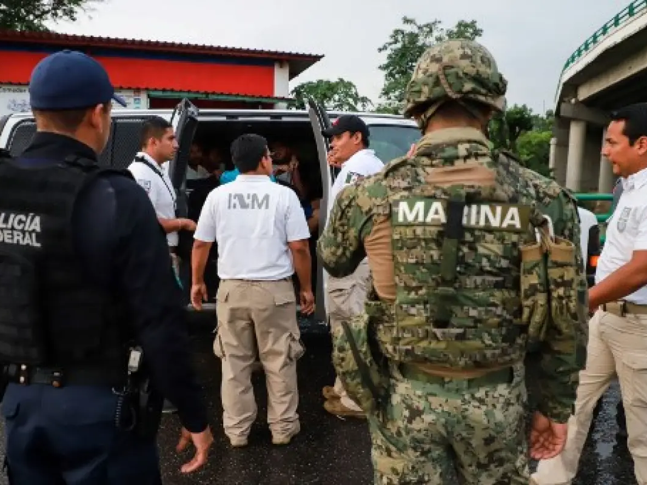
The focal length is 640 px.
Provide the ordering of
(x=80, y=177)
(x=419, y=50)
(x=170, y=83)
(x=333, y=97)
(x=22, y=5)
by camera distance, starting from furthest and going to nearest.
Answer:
(x=419, y=50) > (x=333, y=97) > (x=22, y=5) > (x=170, y=83) > (x=80, y=177)

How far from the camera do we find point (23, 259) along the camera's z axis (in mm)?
1759

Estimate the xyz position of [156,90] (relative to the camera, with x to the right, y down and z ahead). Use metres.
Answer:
(-3.43, -3.13, 13.21)

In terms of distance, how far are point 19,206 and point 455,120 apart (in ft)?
4.15

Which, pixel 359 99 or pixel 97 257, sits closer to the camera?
pixel 97 257

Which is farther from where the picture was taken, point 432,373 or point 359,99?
point 359,99

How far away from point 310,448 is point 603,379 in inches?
68.1

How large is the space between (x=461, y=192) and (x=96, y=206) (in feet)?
3.31

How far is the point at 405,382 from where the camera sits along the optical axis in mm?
1927

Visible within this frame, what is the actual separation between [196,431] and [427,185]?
3.35 feet

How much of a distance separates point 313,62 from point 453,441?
54.2 ft

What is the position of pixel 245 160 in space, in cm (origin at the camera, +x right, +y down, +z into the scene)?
(-46, -48, 381)

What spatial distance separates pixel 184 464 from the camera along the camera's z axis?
12.0 feet

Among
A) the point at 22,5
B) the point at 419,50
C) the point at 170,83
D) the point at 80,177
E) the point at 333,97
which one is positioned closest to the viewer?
the point at 80,177

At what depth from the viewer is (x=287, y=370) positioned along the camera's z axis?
3949 mm

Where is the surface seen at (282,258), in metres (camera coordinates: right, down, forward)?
(-0.25, 0.10, 3.92)

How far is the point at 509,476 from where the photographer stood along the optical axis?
192 centimetres

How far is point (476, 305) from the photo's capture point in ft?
5.90

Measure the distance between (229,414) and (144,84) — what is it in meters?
13.5

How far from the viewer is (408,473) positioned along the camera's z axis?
1912mm

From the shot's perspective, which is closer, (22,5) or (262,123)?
(262,123)

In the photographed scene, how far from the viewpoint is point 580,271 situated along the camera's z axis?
184 centimetres

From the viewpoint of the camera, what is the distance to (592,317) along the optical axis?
307 centimetres
